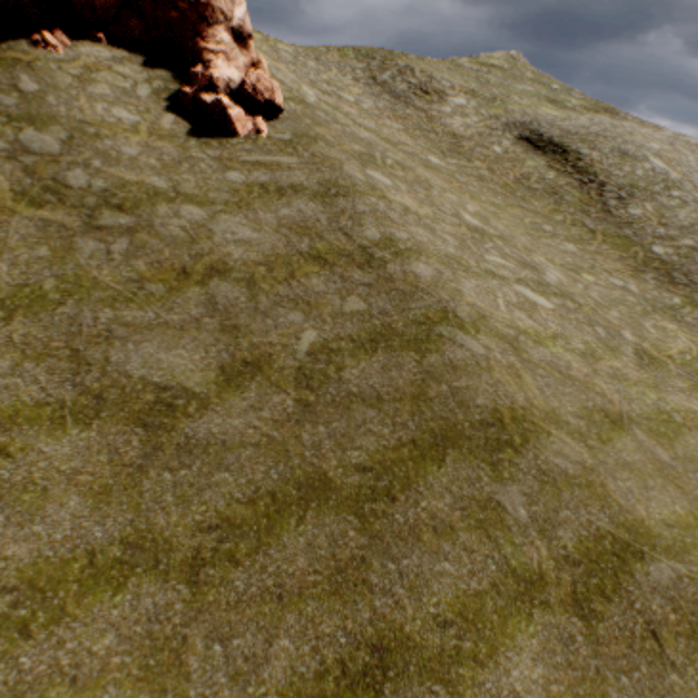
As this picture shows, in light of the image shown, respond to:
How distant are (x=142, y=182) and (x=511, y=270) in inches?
462

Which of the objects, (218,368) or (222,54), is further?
(222,54)

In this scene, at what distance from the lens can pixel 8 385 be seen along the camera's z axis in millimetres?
11887

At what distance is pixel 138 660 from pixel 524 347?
1135 cm

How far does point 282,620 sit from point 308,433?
145 inches

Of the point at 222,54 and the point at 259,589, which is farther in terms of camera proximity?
the point at 222,54

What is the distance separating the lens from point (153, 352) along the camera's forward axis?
13.1m

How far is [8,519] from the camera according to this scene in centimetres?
1012

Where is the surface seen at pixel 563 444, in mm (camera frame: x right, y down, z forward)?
(4843, 2152, 13401)

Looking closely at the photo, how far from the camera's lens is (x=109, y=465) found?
36.7 ft

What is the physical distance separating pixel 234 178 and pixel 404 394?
8.82m

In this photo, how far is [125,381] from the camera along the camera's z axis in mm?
12473

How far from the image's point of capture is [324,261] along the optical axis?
53.1 feet

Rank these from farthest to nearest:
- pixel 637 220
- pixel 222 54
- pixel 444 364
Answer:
pixel 637 220 > pixel 222 54 > pixel 444 364

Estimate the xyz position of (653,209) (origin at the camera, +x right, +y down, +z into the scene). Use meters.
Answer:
(16.54, -7.57, 32.06)

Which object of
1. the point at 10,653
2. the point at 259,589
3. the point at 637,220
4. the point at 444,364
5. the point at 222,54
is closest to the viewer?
the point at 10,653

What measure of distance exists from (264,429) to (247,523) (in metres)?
2.02

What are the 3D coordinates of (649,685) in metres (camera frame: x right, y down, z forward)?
(5.12, 5.72, 9.97)

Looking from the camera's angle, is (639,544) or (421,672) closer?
(421,672)

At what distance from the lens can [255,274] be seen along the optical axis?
603 inches

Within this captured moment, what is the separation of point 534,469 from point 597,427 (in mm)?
3183

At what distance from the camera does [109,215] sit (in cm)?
1562

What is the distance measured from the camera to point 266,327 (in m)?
14.2
